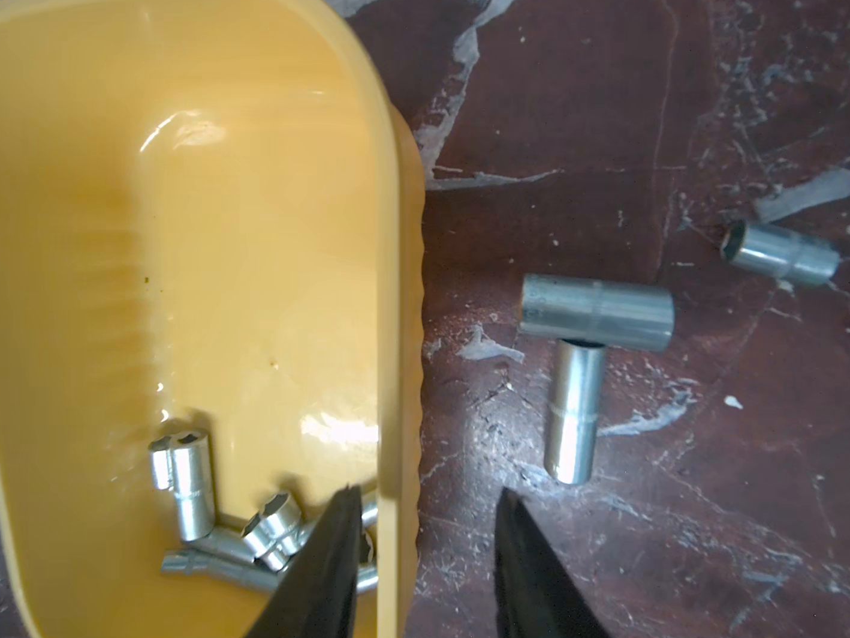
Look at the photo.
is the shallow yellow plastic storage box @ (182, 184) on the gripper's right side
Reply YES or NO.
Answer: NO.
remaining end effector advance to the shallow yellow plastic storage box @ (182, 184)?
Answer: 12.1 cm.
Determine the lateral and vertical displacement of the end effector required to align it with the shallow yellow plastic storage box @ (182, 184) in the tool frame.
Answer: 11.2 cm left, 4.1 cm up.
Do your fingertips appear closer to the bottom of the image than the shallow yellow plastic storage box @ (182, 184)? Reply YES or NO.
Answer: YES.
